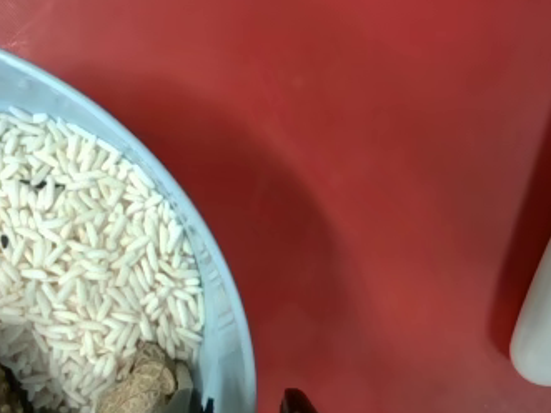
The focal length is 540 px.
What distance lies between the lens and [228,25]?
12.1cm

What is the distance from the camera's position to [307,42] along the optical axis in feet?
0.401

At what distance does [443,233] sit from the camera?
0.436ft

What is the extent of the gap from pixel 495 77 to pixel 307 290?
0.066 meters

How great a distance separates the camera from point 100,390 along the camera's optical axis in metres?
0.117

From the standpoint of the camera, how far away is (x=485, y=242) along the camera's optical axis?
0.134 metres

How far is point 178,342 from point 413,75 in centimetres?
8.0

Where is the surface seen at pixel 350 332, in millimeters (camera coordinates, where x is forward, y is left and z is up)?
(137, -19, -32)

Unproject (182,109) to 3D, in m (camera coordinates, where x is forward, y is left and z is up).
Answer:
(0.124, 0.021, 0.022)

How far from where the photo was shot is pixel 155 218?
11.6 centimetres

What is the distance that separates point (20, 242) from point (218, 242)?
4.5 cm

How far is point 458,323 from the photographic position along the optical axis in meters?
0.138

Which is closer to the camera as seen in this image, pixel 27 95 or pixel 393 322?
pixel 27 95

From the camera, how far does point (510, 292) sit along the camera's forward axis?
13.7cm

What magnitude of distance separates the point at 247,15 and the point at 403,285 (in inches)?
2.91

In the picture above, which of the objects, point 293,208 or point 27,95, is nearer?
point 27,95
